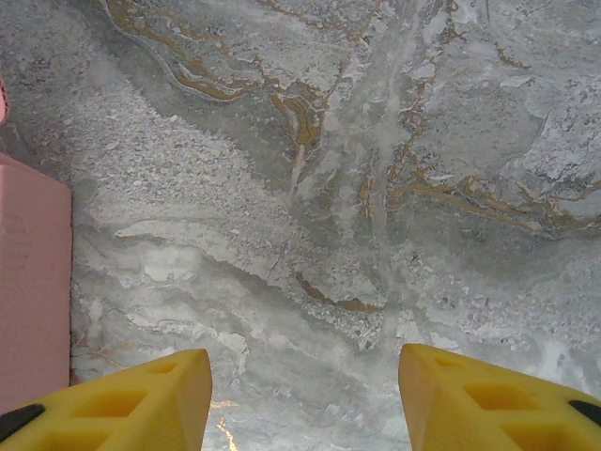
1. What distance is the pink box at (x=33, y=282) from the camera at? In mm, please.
132 millimetres.
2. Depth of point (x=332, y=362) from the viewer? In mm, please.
156 millimetres.
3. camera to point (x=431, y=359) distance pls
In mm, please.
81 millimetres.
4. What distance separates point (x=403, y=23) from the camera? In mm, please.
170 millimetres.
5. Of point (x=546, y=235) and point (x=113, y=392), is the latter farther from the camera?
No.
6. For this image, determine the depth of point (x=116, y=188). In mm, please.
161 millimetres.
